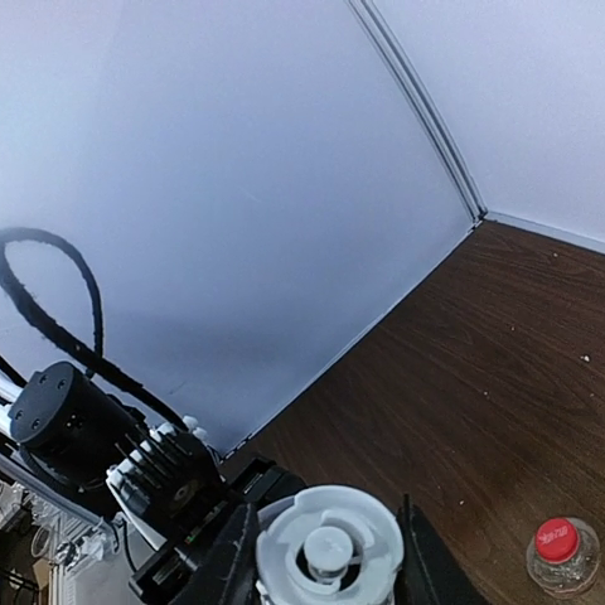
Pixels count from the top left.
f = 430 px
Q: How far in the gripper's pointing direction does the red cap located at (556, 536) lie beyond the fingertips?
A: Close to 3.2 in.
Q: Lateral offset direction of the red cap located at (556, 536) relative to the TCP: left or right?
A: Right.
